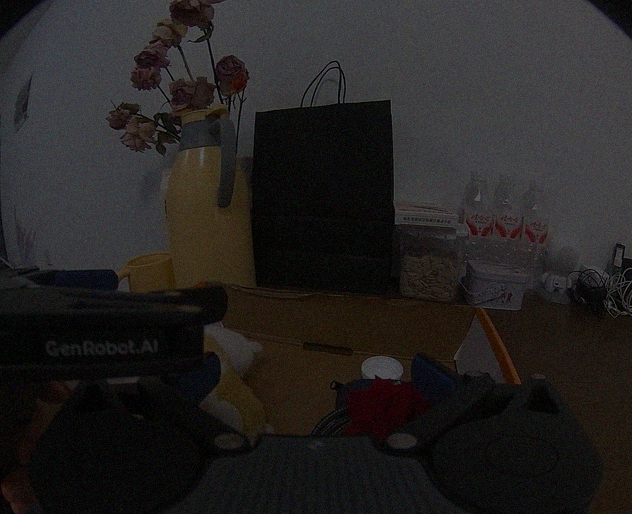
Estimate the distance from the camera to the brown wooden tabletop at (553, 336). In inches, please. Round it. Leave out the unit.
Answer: 13
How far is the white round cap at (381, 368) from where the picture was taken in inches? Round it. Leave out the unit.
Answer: 11
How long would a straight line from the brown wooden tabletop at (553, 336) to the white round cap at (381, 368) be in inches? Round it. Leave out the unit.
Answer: 12
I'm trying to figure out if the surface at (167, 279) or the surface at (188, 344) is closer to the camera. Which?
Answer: surface at (188, 344)
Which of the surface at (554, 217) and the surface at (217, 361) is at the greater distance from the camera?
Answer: surface at (554, 217)
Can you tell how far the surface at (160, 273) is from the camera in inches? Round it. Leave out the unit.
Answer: 17
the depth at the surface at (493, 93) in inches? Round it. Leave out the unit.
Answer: 16
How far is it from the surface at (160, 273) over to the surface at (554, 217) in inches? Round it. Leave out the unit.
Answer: 30
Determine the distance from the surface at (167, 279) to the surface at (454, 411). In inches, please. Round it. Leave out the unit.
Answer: 19
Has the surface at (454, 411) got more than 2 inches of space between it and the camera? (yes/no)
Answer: Yes
